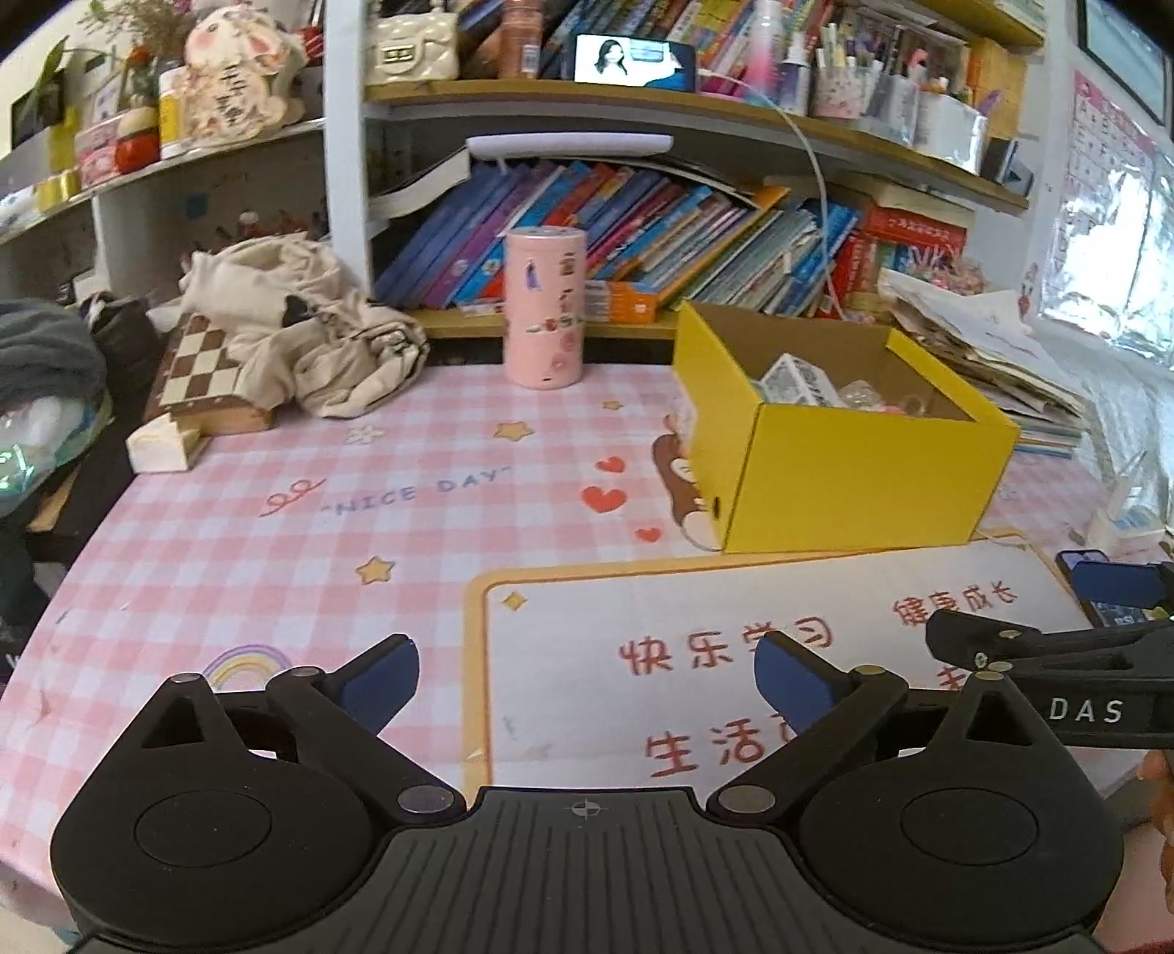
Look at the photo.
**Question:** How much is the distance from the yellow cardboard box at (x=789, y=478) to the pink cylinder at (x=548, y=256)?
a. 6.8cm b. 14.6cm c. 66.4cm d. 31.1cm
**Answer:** d

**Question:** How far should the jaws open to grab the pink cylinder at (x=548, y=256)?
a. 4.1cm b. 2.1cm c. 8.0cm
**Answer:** c

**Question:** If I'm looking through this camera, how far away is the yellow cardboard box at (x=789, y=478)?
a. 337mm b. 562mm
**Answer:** a

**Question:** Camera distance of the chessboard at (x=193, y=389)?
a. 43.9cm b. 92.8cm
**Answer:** a

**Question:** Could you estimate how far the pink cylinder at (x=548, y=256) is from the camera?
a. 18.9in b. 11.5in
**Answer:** a

